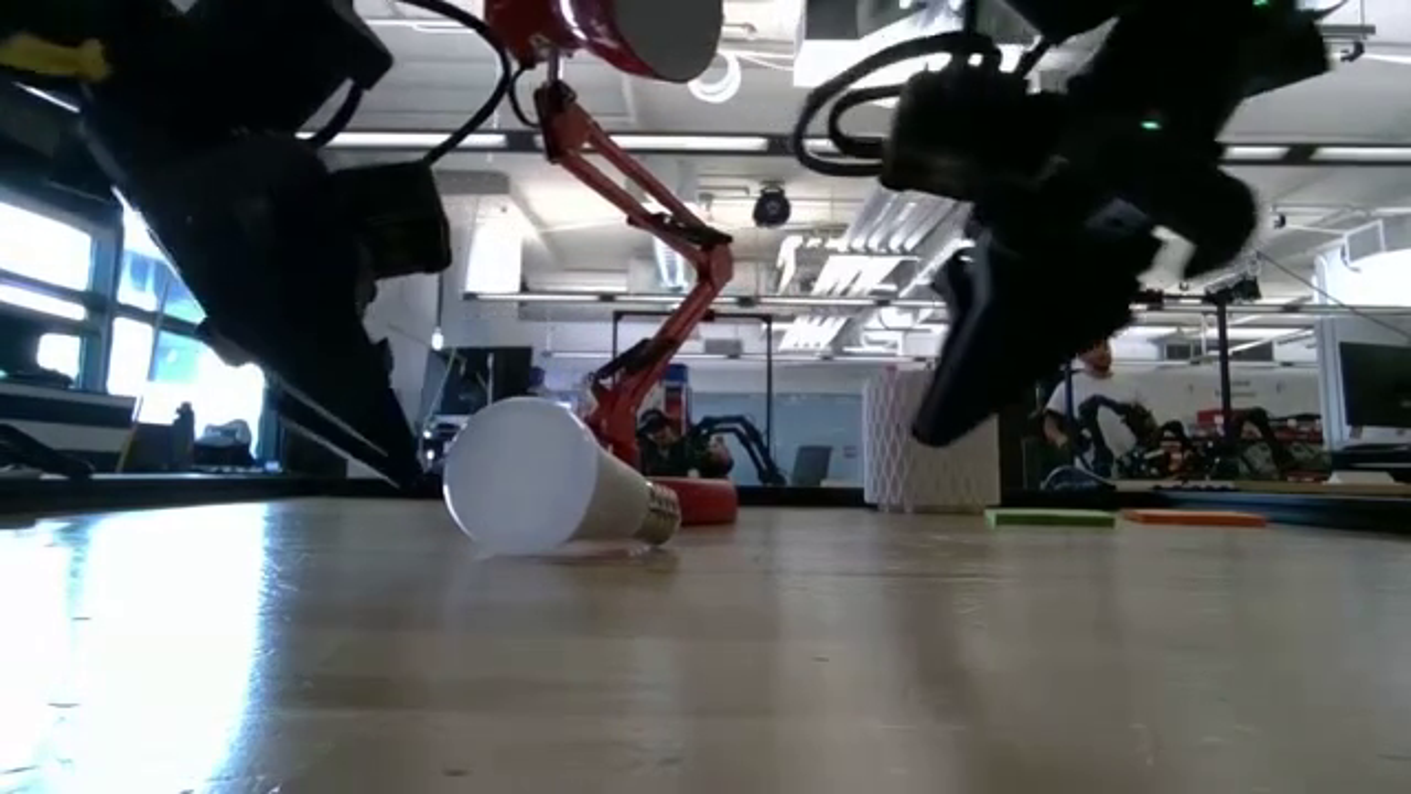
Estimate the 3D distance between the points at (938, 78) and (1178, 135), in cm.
8.7
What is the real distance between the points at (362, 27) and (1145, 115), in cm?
30.4
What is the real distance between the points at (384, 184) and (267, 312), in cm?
8.4
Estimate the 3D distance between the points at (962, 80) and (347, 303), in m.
0.240
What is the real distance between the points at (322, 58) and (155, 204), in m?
0.126
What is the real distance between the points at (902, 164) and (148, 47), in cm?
32.9
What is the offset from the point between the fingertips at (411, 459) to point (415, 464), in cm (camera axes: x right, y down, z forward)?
-0.5, 0.3, 1.7
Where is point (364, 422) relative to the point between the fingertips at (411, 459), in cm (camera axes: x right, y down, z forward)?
-0.8, -1.6, -2.4
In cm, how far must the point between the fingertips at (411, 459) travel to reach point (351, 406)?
3.5
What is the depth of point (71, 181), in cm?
32.2
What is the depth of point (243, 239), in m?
0.261
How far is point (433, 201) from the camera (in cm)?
32.1
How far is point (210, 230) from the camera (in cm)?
25.2
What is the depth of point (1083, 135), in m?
0.197
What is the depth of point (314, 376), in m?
0.268
